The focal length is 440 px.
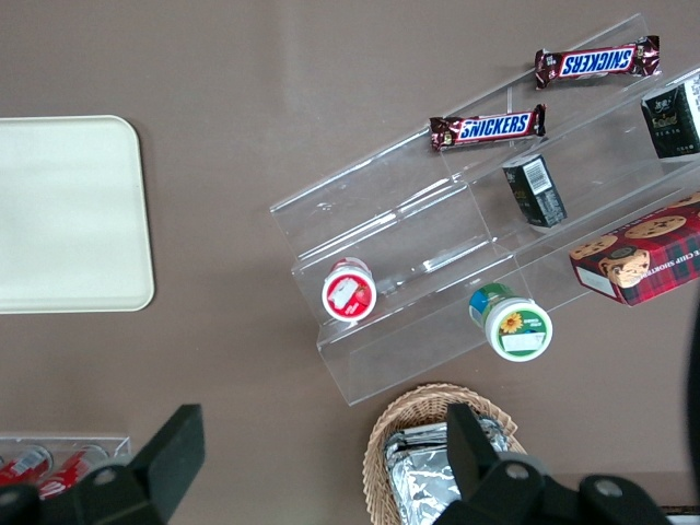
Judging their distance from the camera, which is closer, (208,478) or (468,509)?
(468,509)

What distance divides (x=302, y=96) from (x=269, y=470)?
0.525 m

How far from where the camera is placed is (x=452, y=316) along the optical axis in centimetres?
52.8

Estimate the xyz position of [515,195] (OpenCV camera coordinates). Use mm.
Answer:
(178, -72, 486)

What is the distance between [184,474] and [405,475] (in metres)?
0.479

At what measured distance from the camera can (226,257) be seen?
0.582 m

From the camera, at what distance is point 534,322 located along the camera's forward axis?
345mm

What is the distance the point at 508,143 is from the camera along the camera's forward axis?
53.9 centimetres

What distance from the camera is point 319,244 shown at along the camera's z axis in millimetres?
572

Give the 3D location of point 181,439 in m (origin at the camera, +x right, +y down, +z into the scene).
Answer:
(-0.049, 0.051, 0.123)

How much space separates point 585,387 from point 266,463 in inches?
18.45

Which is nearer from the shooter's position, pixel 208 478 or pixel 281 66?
pixel 281 66

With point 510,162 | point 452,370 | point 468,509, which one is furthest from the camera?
point 452,370

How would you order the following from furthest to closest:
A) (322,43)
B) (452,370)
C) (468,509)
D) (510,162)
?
(452,370), (322,43), (510,162), (468,509)

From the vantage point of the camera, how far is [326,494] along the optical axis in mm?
643

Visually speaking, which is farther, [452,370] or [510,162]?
[452,370]

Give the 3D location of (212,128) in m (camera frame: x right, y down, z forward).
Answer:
(-0.183, -0.166, 0.553)

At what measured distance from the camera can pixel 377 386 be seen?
19.85 inches

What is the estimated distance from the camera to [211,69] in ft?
1.772

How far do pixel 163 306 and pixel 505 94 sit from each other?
0.526 metres

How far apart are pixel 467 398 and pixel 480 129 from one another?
350mm

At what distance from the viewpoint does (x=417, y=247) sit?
0.581m

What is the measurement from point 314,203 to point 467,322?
242 millimetres
